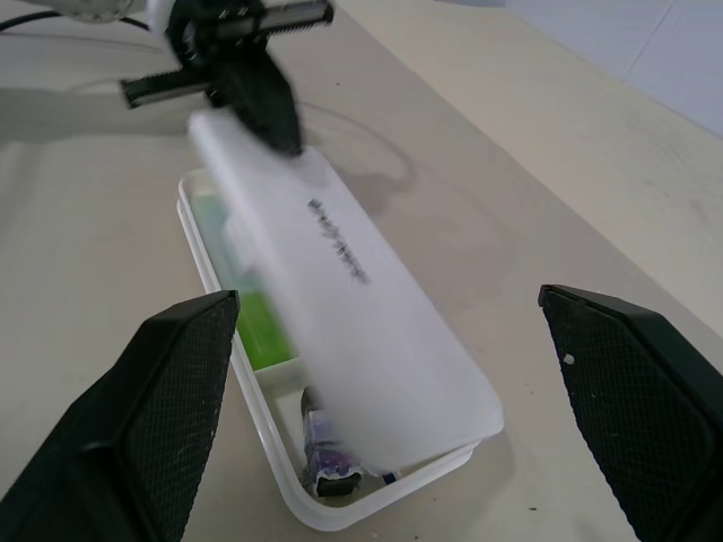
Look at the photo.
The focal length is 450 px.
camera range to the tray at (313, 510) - 17 centimeters
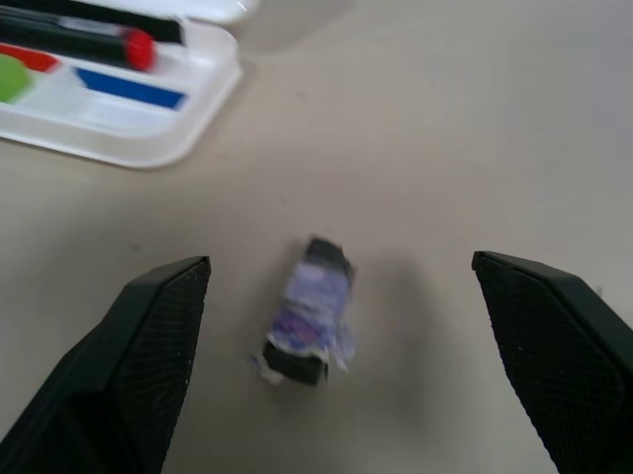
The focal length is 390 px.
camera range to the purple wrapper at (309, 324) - 11 centimeters
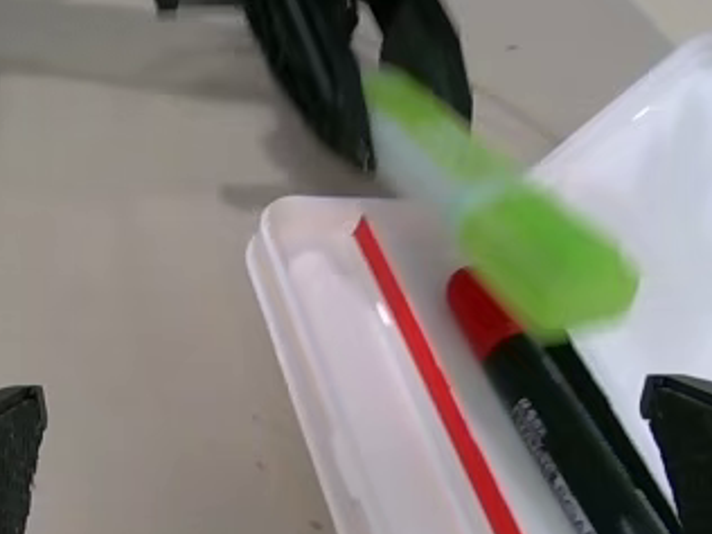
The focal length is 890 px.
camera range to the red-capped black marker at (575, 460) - 26 centimeters
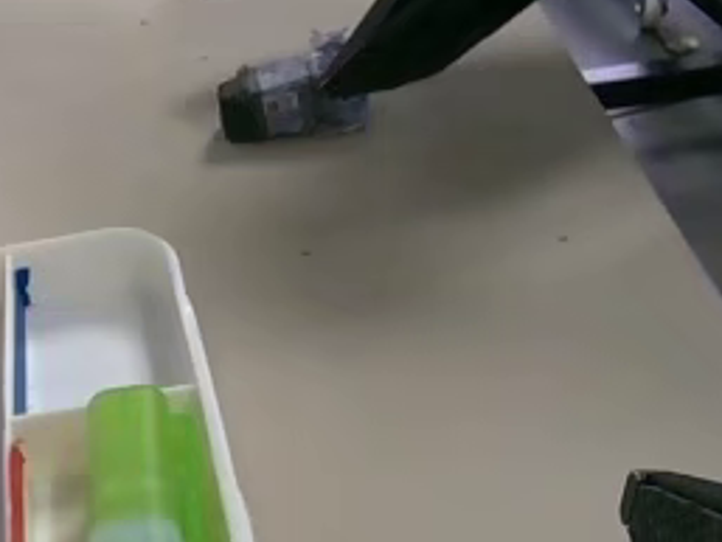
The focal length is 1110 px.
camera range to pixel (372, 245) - 28 centimeters
